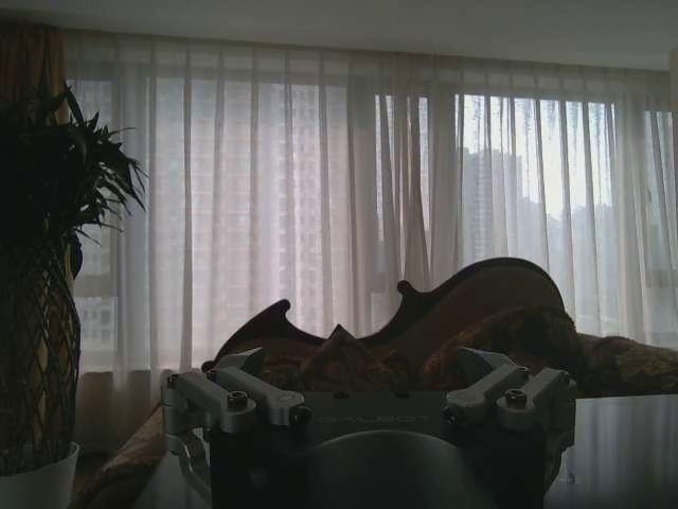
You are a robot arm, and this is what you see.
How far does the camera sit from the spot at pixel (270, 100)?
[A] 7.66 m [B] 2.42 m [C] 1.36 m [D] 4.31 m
[B] 2.42 m

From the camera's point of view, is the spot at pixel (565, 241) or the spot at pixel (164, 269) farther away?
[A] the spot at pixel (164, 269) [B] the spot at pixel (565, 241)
[B] the spot at pixel (565, 241)

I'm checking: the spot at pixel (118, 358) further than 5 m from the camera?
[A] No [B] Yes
[A] No

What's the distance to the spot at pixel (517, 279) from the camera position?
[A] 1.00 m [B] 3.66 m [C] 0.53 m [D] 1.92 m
[D] 1.92 m

